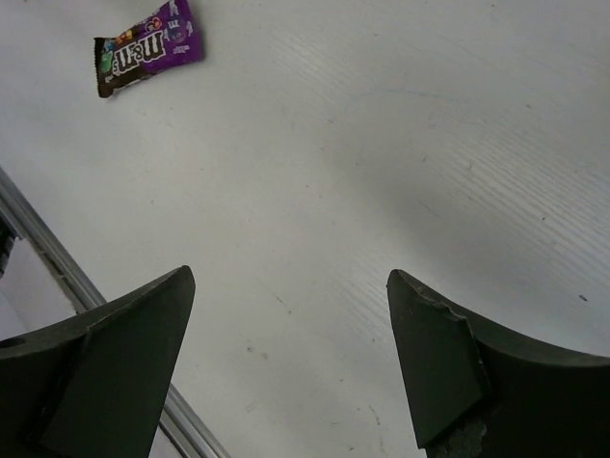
Operator: Is the spot at pixel [259, 421] more than 100 millimetres from where the picture was taken? (Y/N)
Robot: Y
Operator: For this image, determine the depth of the spot at pixel [505, 430].
Robot: Roughly 65 millimetres.
Operator: Let me know the depth of the spot at pixel [453, 346].
Robot: 85 millimetres from the camera.
Operator: Estimate the true distance between the spot at pixel [190, 22] and the spot at pixel [505, 430].
Robot: Roughly 374 millimetres in a straight line.
Operator: Find the depth of the spot at pixel [286, 314].
Robot: It's about 313 millimetres away.
Operator: Work out how far the spot at pixel [453, 346] is from the spot at pixel [259, 421].
Robot: About 293 millimetres, straight-line.
Operator: camera to the spot at pixel [463, 228] distance pls
Robot: Approximately 249 millimetres.
